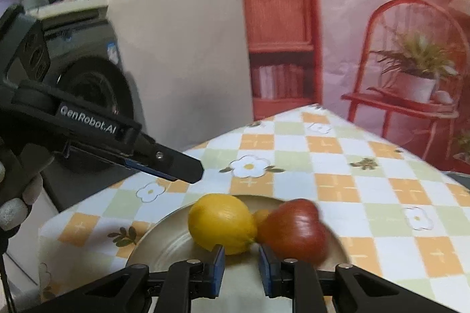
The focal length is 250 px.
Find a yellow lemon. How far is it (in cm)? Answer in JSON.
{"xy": [221, 224], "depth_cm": 20.2}
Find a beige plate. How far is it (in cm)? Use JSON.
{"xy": [161, 246], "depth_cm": 23.0}
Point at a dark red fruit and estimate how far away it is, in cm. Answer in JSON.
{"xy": [295, 230], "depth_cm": 18.0}
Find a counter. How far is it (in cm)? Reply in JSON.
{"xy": [359, 182], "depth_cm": 30.5}
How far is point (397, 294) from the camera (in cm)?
6.2
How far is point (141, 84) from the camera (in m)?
1.064
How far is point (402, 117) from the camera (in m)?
0.661
